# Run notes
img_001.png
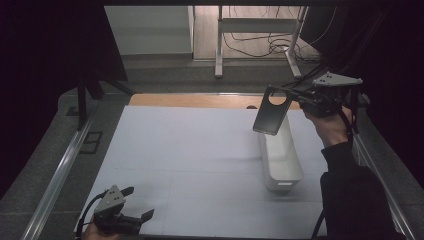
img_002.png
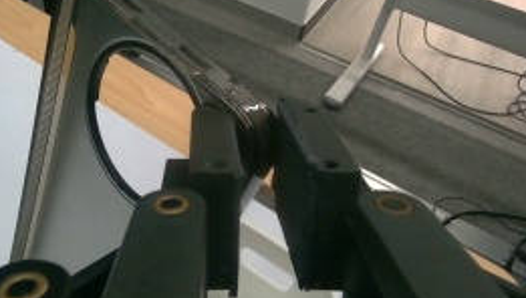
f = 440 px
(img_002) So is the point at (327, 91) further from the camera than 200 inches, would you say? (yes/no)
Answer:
no
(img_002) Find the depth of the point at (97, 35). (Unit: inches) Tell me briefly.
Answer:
Estimated at 5.0 inches.
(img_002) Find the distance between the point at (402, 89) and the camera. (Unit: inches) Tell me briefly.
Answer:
Its depth is about 68.3 inches.
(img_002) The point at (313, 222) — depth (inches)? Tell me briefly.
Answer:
That's 3.1 inches.
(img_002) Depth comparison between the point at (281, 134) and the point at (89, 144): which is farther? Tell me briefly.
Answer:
The point at (89, 144) is further.
